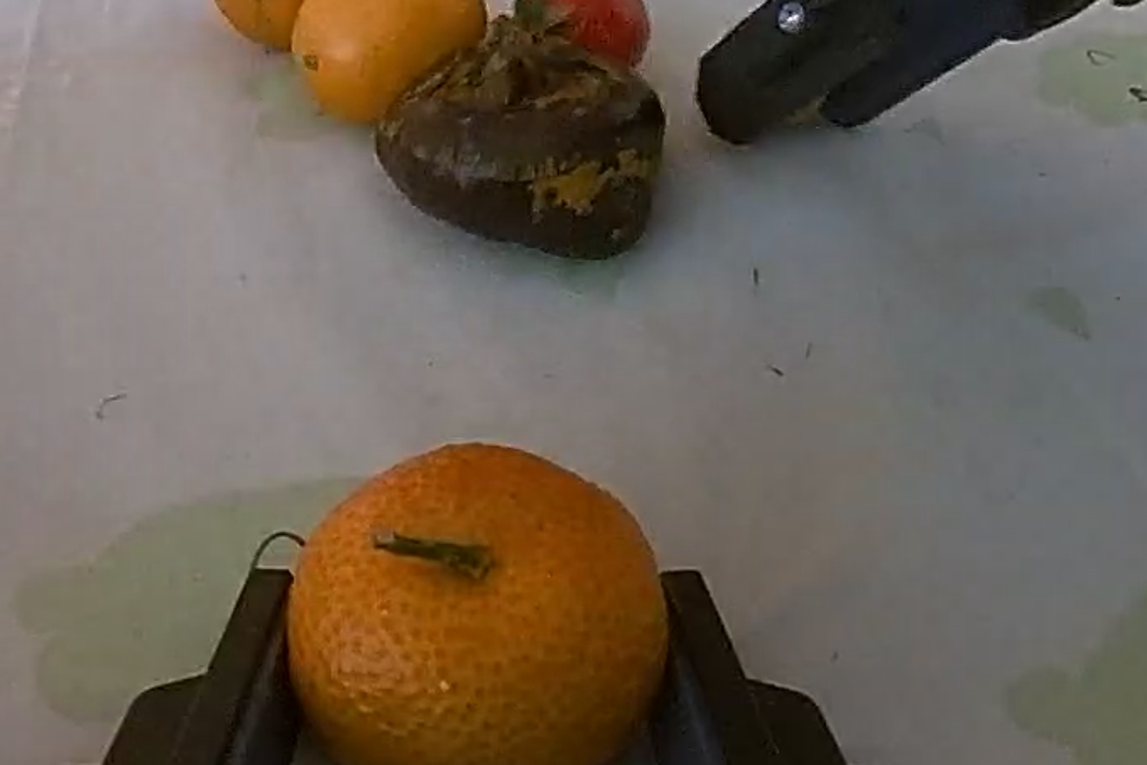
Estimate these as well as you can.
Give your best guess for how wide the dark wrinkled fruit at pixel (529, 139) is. Maybe 0.045 metres.
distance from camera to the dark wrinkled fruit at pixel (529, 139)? 0.163 metres.
